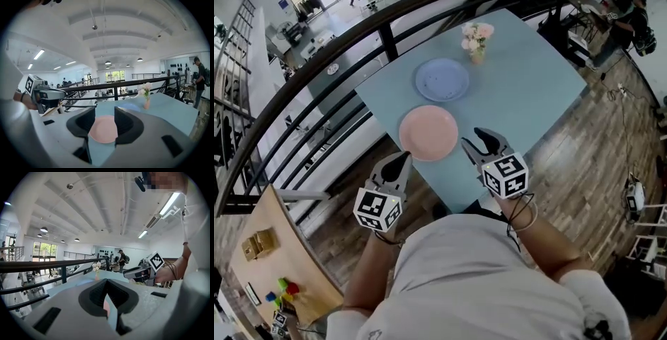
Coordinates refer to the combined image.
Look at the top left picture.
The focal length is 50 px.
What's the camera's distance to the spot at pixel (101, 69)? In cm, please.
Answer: About 675.4 centimetres from the camera.
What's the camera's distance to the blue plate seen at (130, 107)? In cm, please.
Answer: About 50.2 centimetres from the camera.
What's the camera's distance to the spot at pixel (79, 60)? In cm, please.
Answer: About 253.0 centimetres from the camera.
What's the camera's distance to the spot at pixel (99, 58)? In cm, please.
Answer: About 526.5 centimetres from the camera.
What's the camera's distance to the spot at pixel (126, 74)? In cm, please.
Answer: About 663.4 centimetres from the camera.
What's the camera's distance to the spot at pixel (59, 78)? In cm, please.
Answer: About 474.2 centimetres from the camera.
